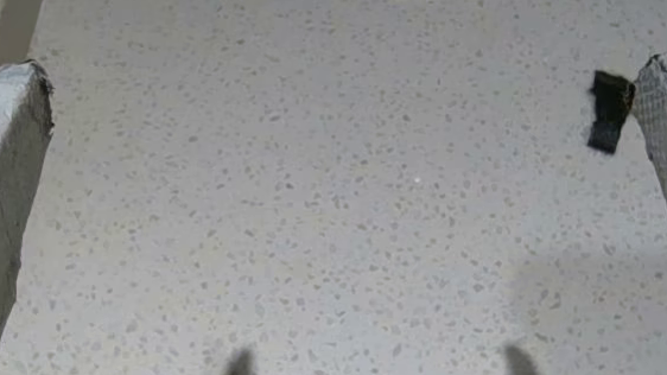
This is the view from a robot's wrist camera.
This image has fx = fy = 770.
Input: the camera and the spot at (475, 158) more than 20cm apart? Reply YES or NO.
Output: YES.
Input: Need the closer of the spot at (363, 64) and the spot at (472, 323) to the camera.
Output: spot at (472, 323)
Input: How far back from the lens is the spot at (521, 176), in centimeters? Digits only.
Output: 37.8
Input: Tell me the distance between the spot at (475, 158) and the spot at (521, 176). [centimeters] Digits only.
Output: 2.3
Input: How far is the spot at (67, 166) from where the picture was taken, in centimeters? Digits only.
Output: 38.2
